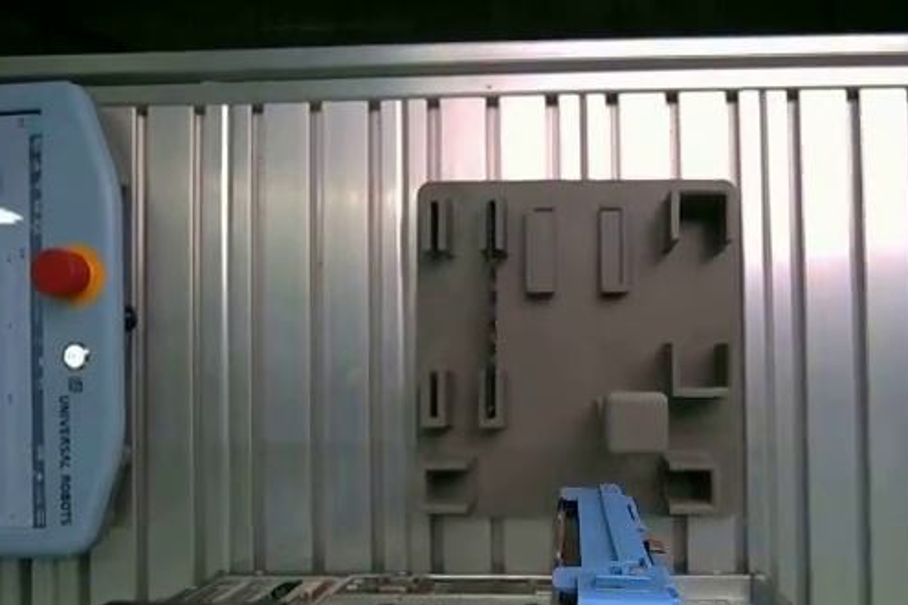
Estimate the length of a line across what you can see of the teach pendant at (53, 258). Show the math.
Physical size ≈ 29.1 cm
Endpoints: (53, 83), (53, 556)
Size in pixels = 556 - 83 = 473 px
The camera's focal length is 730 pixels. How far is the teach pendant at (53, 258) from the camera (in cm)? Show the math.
Depth = focal length · physical size / size in pixels = 730 · 29.1 / 473 = 44.9 cm
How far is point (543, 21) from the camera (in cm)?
129.5
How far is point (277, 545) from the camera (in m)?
0.474
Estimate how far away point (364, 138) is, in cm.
48.0
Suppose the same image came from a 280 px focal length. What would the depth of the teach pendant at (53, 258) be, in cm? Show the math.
Depth = focal length · physical size / size in pixels = 280 · 29.1 / 473 = 17.2 cm
